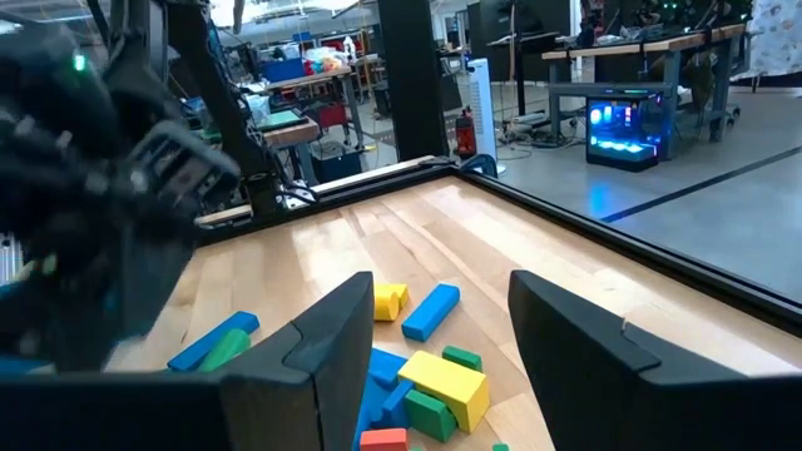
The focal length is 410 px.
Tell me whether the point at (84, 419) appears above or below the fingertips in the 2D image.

Below.

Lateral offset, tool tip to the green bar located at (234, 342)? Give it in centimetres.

Left by 16.9 centimetres.

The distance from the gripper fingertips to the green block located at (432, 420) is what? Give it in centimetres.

Roughly 20.2 centimetres.

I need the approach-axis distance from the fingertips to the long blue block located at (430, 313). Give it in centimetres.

Roughly 24.1 centimetres.

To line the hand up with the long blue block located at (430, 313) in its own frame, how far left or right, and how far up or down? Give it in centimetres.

Right by 1.8 centimetres, down by 16.0 centimetres.

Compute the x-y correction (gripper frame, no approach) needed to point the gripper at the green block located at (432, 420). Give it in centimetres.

Right by 1.2 centimetres, down by 16.5 centimetres.

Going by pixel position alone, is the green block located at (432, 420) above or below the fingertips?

Below.

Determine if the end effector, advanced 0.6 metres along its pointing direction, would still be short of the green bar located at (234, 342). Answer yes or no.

No.

